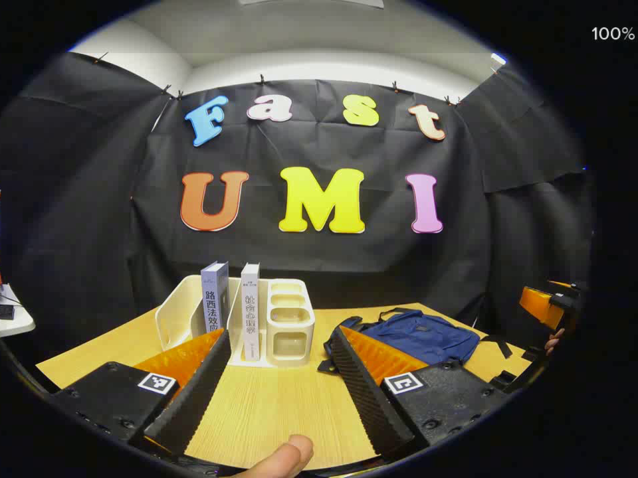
Find the distance between point (384, 369) and the camera. I need it in cm. Answer in a sentence. -> The depth is 8.9 centimetres.
Is point (351, 218) less than 67 centimetres away from where the picture was taken? Answer yes or no. -> no
Tell me how far into the scene point (343, 233) sits, measured from the camera. I need it in cm. Tell me briefly. -> Roughly 89.5 centimetres from the viewpoint.
